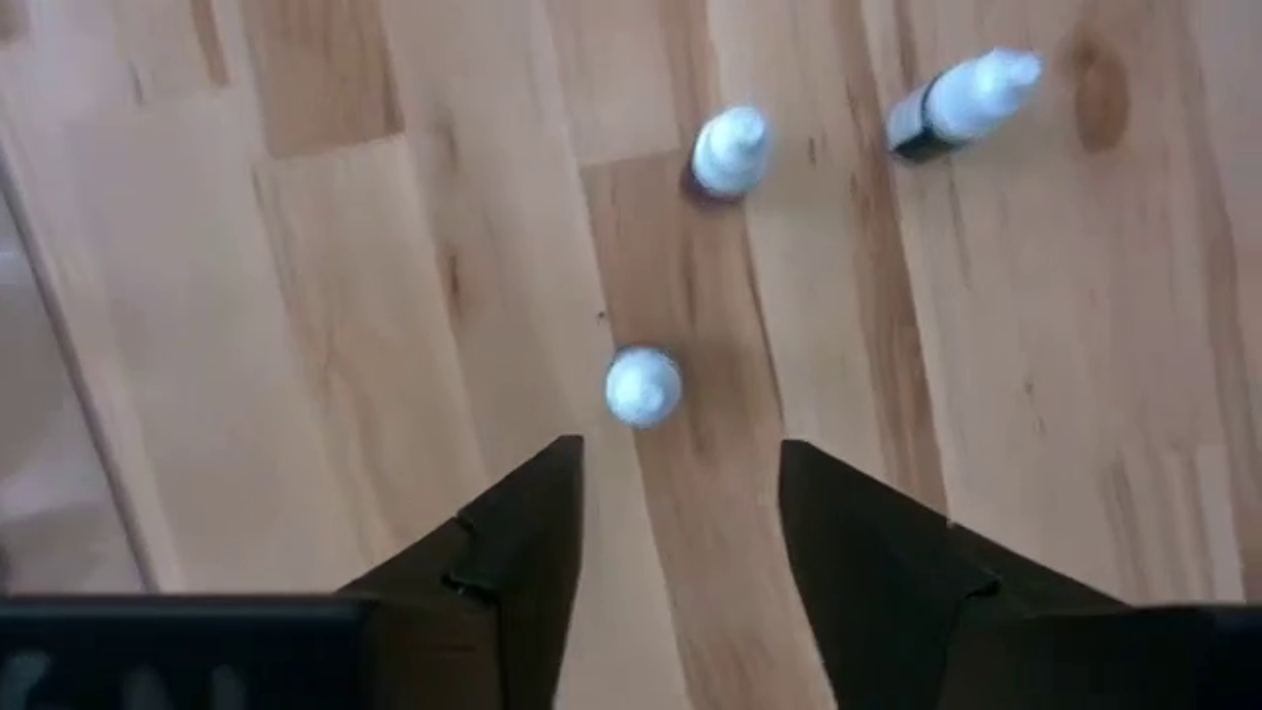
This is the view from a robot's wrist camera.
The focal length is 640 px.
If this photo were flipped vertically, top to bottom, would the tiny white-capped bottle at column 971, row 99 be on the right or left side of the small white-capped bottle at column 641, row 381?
right
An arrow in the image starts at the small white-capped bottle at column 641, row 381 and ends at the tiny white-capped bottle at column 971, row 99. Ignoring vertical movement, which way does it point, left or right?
right
